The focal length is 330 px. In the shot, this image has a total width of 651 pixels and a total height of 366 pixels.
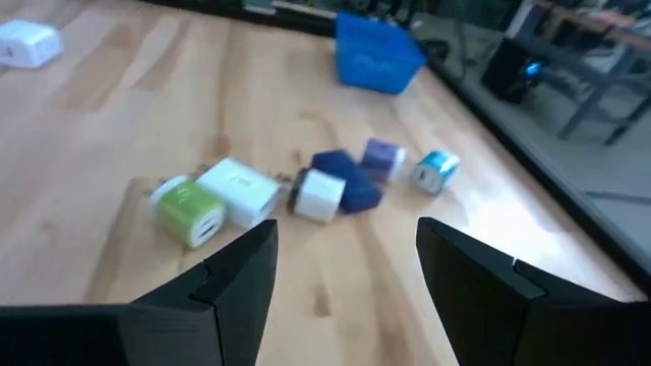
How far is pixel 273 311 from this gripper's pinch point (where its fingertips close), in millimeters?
104

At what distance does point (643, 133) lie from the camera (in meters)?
3.138

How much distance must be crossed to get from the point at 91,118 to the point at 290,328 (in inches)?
9.55

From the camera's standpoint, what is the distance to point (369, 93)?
458mm

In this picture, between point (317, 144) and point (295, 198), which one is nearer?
point (295, 198)

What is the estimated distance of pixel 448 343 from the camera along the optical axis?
0.649ft

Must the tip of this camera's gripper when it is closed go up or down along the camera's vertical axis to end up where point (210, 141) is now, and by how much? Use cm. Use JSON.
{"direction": "up", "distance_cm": 5.2}

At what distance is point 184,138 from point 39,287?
0.152 metres

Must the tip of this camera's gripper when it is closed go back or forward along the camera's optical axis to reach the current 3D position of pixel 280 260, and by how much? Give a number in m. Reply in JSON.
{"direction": "forward", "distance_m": 0.105}

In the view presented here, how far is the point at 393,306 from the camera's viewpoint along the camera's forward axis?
20.9 cm

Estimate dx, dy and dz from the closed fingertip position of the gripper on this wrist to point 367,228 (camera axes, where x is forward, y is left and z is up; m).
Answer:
(0.147, -0.023, -0.019)

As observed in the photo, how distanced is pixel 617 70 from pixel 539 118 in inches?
24.94

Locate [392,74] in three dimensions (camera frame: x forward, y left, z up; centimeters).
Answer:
(44.5, -9.2, 14.2)

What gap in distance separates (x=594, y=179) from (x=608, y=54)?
1363mm

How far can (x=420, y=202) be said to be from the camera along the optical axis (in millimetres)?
296

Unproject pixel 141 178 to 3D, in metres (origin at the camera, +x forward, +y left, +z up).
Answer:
(0.239, 0.132, 0.001)

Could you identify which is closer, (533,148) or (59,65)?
(59,65)

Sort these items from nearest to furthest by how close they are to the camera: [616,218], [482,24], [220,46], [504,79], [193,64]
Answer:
[193,64], [220,46], [616,218], [504,79], [482,24]

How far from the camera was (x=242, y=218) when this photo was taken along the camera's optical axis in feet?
0.711

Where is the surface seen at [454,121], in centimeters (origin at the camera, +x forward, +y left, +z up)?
(45.3, -17.9, 8.1)

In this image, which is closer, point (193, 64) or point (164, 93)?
point (164, 93)

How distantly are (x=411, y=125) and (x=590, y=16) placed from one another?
3465 millimetres

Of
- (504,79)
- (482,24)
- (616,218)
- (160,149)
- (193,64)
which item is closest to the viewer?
(160,149)

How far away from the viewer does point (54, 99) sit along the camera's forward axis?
283 millimetres

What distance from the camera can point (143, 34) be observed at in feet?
1.405

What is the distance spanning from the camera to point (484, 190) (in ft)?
1.108

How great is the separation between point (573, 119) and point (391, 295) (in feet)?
11.322
